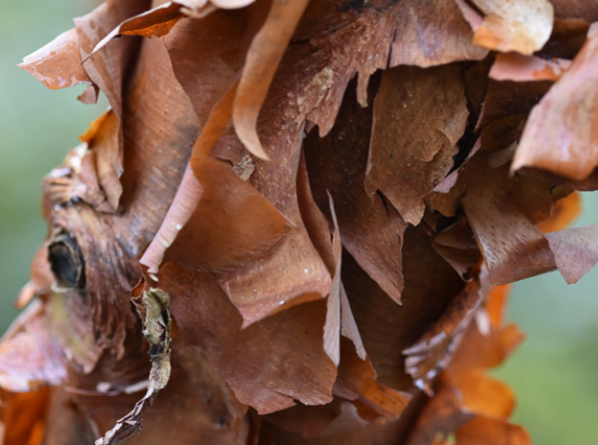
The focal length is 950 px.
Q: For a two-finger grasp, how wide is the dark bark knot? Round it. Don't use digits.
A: one centimetre
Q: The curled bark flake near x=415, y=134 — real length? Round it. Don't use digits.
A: three centimetres
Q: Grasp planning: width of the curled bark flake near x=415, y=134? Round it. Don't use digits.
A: two centimetres
